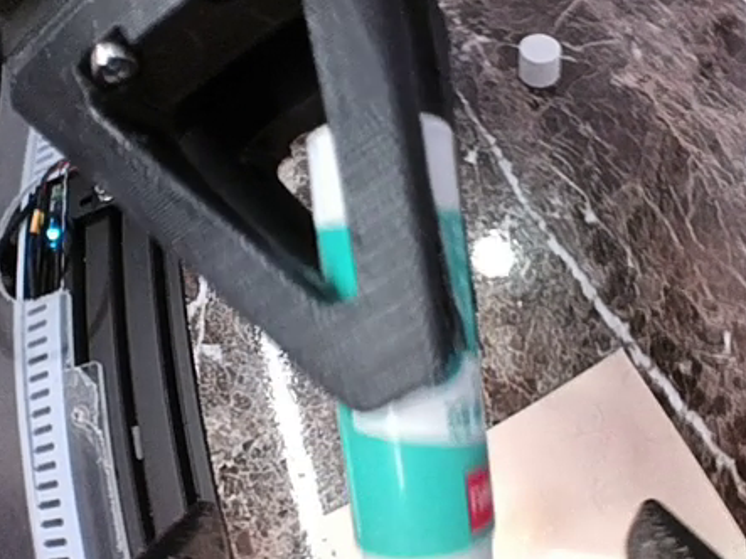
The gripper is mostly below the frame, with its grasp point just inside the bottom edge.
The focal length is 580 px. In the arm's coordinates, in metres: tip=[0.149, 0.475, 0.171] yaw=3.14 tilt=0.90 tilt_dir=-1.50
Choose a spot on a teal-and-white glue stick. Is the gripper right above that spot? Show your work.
Teal-and-white glue stick: at (416, 462)
Spot straight below the gripper: (427, 537)
Gap right in the picture ≈ 0.001 m
Gap up in the picture ≈ 0.012 m
Picture right, in the arm's axes = (cos(yaw), sin(yaw)) = (cos(3.14), sin(3.14)) = (-1.000, 0.002)
Picture up, in the arm's axes = (-sin(yaw), cos(yaw)) = (-0.002, -1.000)
Move = gap right × picture right + gap up × picture up = 0.001 × (-1.000, 0.002) + 0.012 × (-0.002, -1.000) = (-0.001, -0.012) m
New position = tip + move = (0.149, 0.475) + (-0.001, -0.012) = (0.148, 0.463) m
Distance to move = √((-0.001)² + (-0.012)²) = 0.012 m
Lined up (within 0.02 m)? 0.012 < 0.02, so yes
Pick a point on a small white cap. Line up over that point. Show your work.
Small white cap: at (539, 53)
Spot straight below the gripper: (427, 537)
Gap right in the picture ≈ 0.052 m
Gap up in the picture ≈ 0.238 m
Picture right, in the arm's axes = (cos(yaw), sin(yaw)) = (cos(3.14), sin(3.14)) = (-1.000, 0.002)
Picture up, in the arm's axes = (-sin(yaw), cos(yaw)) = (-0.002, -1.000)
Move = gap right × picture right + gap up × picture up = 0.052 × (-1.000, 0.002) + 0.238 × (-0.002, -1.000) = (-0.052, -0.238) m
New position = tip + move = (0.149, 0.475) + (-0.052, -0.238) = (0.097, 0.237) m
Distance to move = √((-0.052)² + (-0.238)²) = 0.244 m
Lined up already (within 0.02 m)? 0.244 ≥ 0.02, so no
